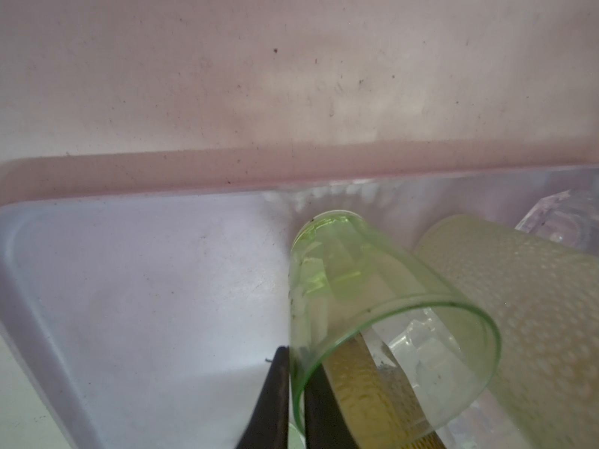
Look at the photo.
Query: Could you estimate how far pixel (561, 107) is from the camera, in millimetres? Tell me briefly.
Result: Looking through the camera, pixel (561, 107) is about 151 millimetres away.
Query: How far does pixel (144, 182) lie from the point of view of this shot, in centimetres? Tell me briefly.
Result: The depth of pixel (144, 182) is 11.4 centimetres.
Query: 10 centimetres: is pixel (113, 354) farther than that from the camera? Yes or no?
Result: yes
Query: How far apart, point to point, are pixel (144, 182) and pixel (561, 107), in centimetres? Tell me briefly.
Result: The distance from pixel (144, 182) to pixel (561, 107) is 23.4 centimetres.
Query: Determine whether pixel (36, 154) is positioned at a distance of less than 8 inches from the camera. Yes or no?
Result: yes
